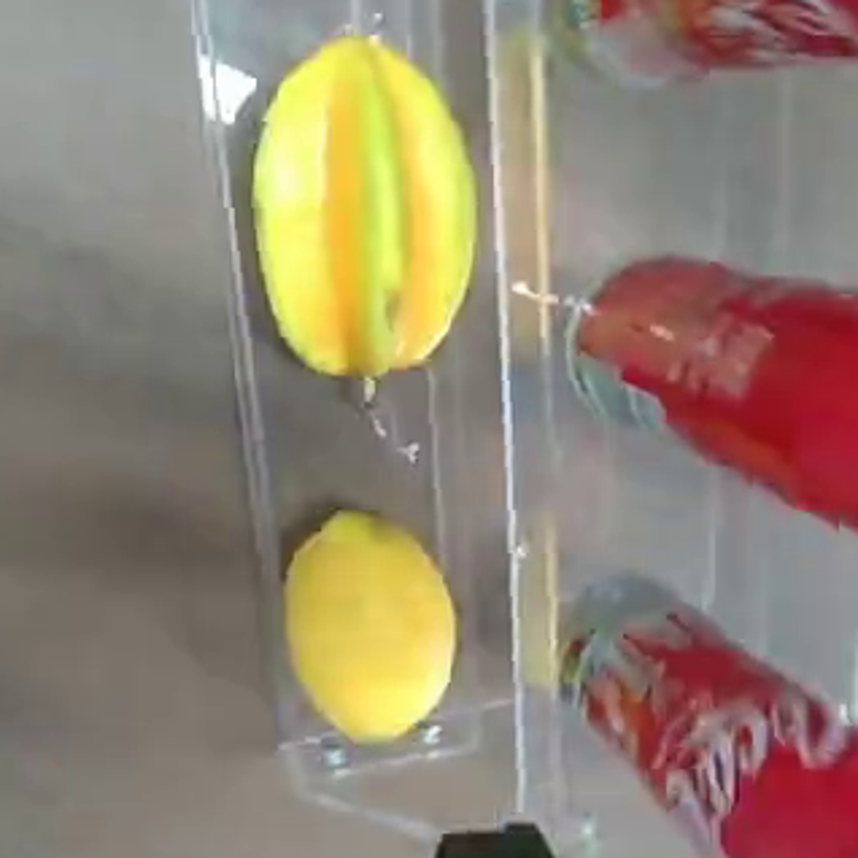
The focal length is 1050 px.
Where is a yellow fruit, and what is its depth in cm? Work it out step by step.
Pixel: (365, 184)
Opposite edges: (364, 39), (364, 376)
Size in the image = 376 - 39 = 337 px
True size ~ 10.1 cm
Distance = focal length * true size / size in the image = 1050 * 10.1 / 337 = 31.5 cm
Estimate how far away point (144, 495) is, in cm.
38.9
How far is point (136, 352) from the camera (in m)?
0.372
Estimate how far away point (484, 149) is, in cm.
37.2
